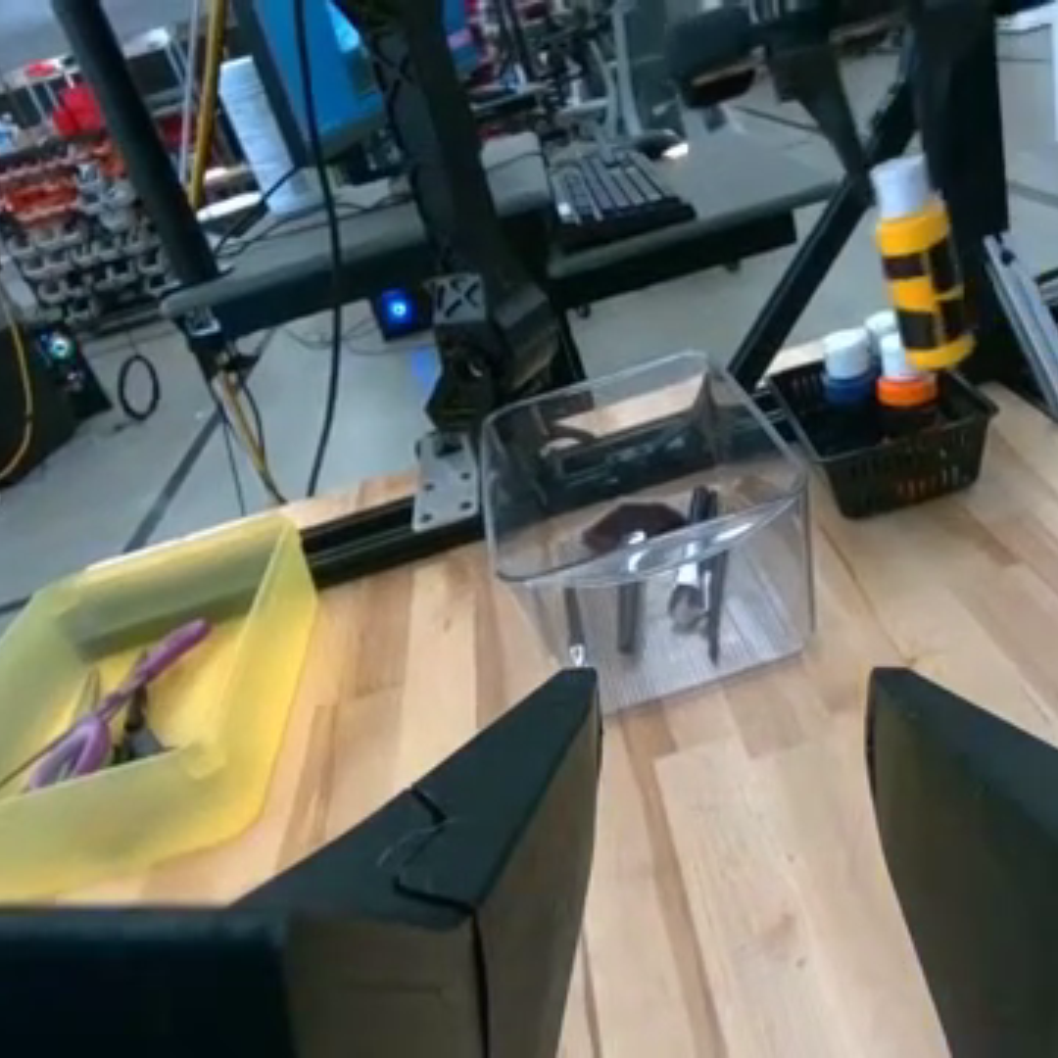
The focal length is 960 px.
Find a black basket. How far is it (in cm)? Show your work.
Position in the image: (891, 471)
Endpoints: (799, 438), (981, 450)
Apparent span = sqrt((981 - 799)**2 + (450 - 438)**2) = 182 px
True span ~ 11.2 cm
Distance from the camera = focal length * true span / apparent span = 960 * 11.2 / 182 = 59.1 cm
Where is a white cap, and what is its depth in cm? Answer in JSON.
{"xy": [897, 177], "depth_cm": 44.4}
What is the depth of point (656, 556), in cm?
43.2
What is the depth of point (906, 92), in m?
0.604
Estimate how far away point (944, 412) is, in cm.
59.0
